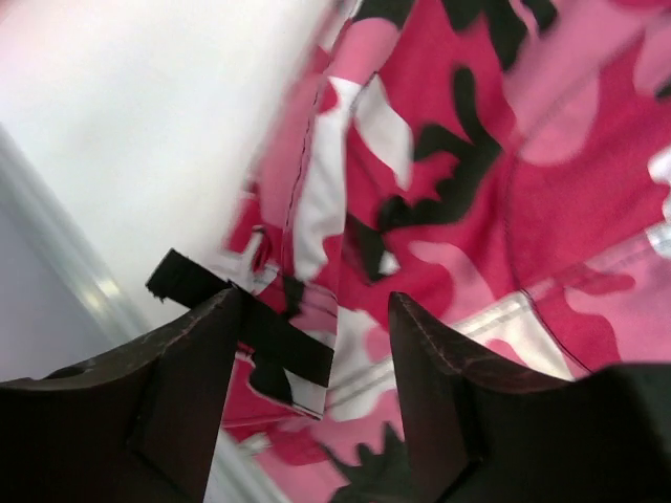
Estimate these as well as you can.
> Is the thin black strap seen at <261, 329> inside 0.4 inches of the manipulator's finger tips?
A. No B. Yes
A. No
